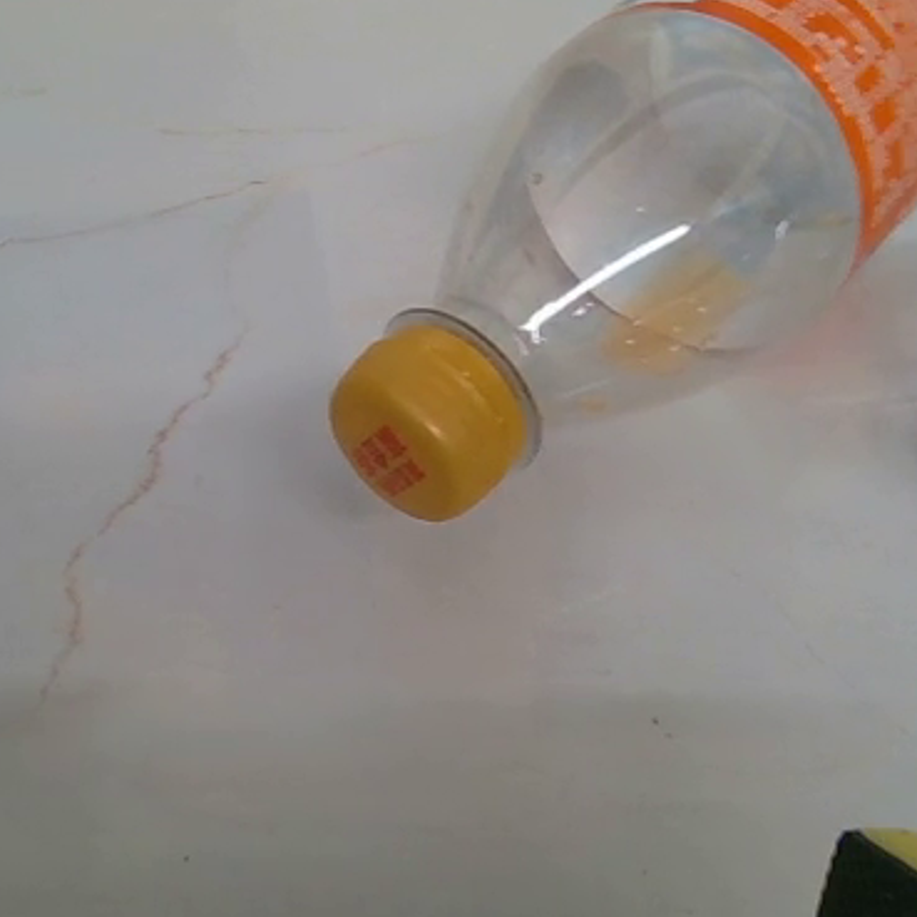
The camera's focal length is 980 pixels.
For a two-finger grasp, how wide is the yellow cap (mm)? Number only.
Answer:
29
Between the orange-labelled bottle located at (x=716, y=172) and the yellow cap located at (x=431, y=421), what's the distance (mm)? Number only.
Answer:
65
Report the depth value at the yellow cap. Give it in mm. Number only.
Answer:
147
